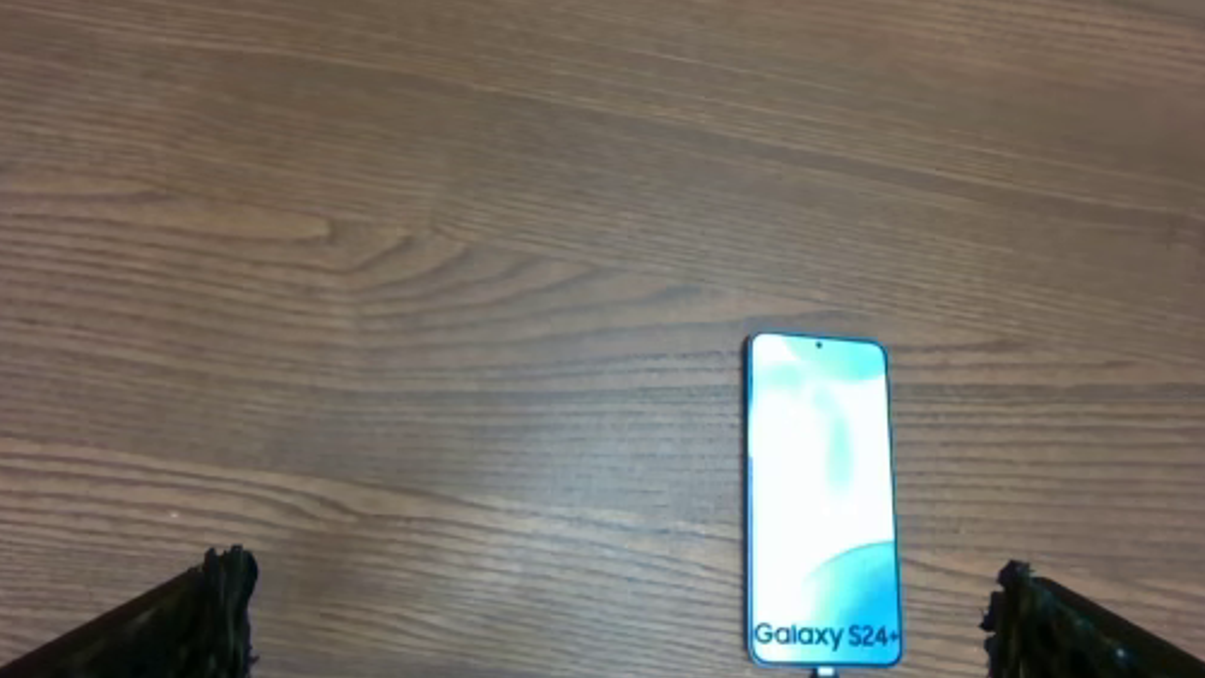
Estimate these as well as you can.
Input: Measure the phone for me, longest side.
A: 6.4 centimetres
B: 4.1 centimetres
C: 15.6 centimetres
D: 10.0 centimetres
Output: C
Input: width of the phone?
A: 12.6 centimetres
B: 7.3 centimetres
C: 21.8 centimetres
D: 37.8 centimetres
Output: B
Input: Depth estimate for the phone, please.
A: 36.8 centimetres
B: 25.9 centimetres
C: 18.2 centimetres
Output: A
